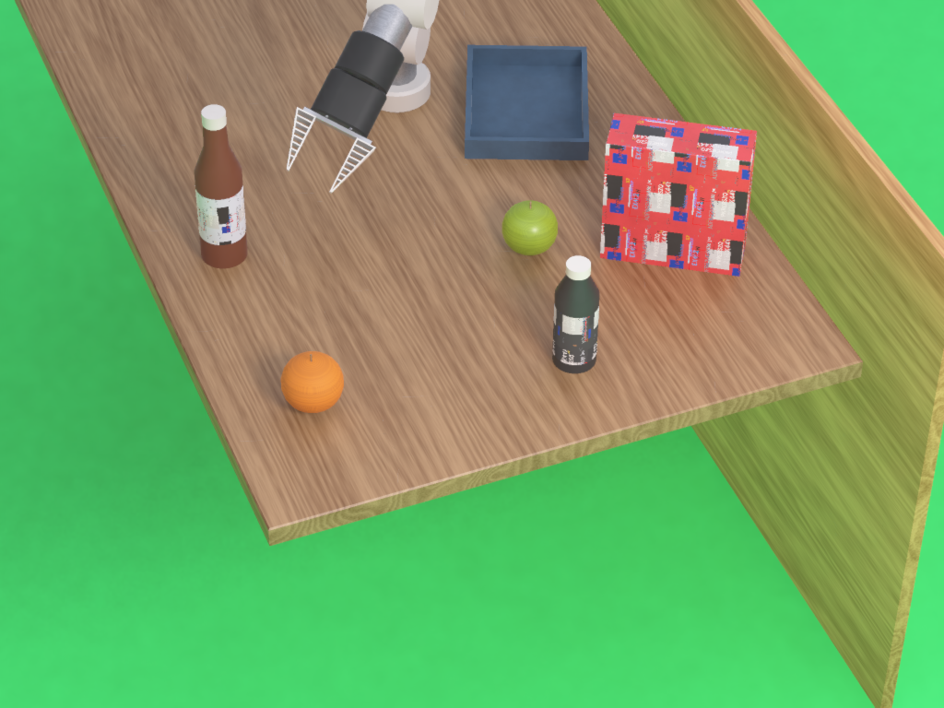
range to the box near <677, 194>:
332 cm
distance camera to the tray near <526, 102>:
365 cm
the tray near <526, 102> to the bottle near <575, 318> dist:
55 cm
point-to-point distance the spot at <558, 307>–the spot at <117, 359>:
132 cm
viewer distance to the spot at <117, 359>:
433 cm
